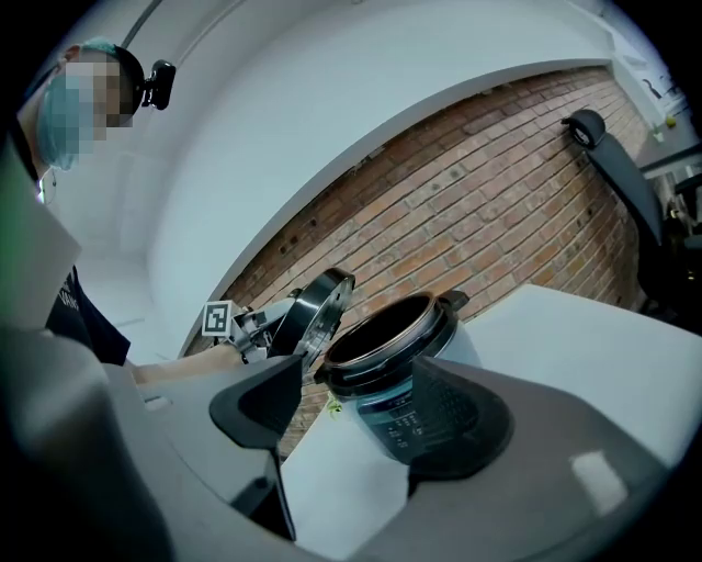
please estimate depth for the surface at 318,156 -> 46.4 cm
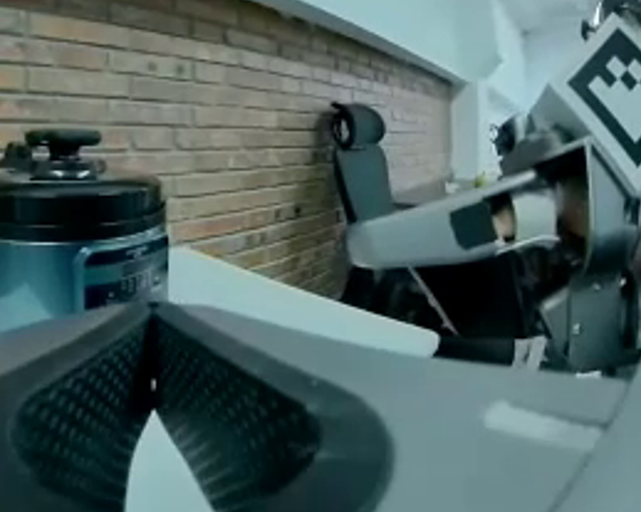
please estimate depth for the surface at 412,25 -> 167.1 cm
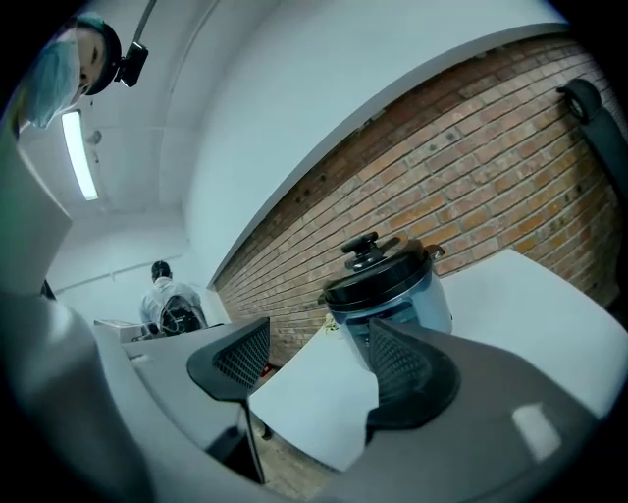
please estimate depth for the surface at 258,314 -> 139.4 cm
